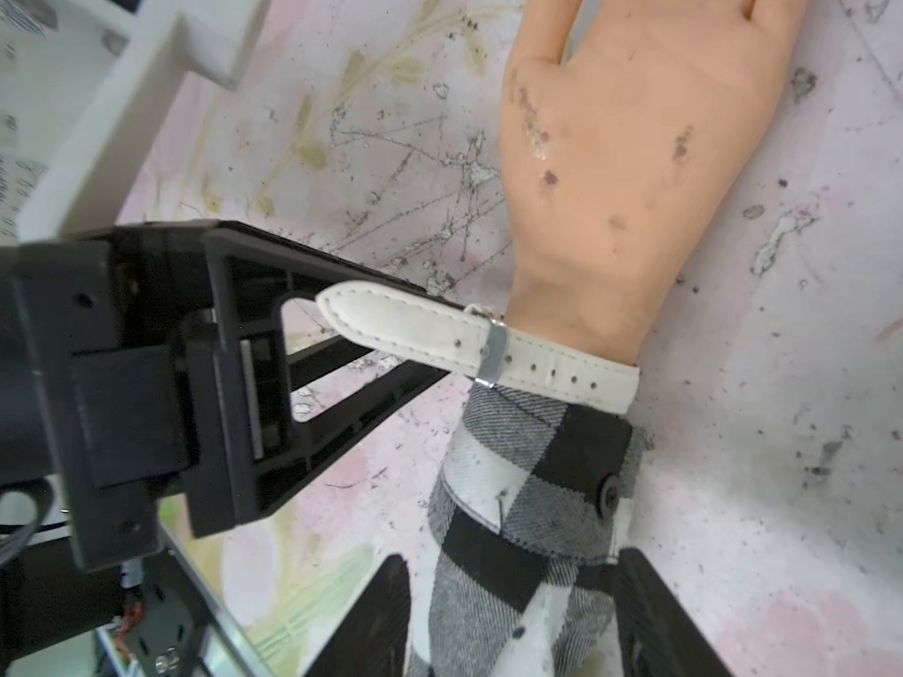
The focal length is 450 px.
In the wrist camera view, aligning the jaws with the white-strapped watch @ column 537, row 363 takes a move of 0.8 centimeters to the right and 2.6 centimeters up.
The axial distance from the jaws to the white-strapped watch @ column 537, row 363 is 4.0 centimeters.
